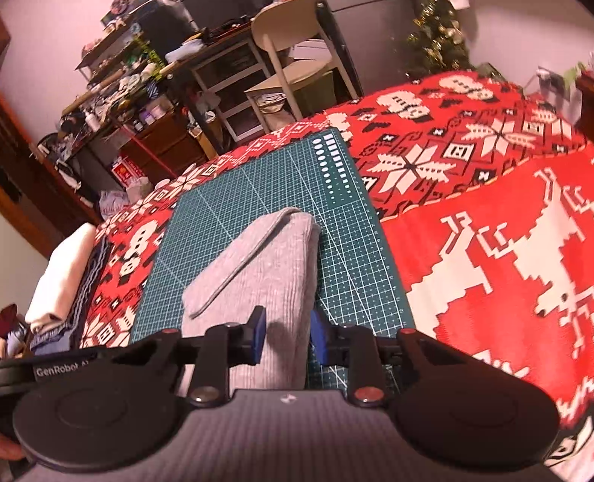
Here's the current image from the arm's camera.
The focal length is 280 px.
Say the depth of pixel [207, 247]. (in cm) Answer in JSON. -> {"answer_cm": 33.3}
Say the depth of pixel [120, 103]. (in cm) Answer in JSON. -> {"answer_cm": 139.3}
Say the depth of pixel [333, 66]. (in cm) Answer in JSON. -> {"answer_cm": 105.3}
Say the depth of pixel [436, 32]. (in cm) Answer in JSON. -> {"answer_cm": 99.1}
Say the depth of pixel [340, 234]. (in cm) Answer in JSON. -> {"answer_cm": 25.9}
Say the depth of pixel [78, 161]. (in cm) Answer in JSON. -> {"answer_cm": 186.8}
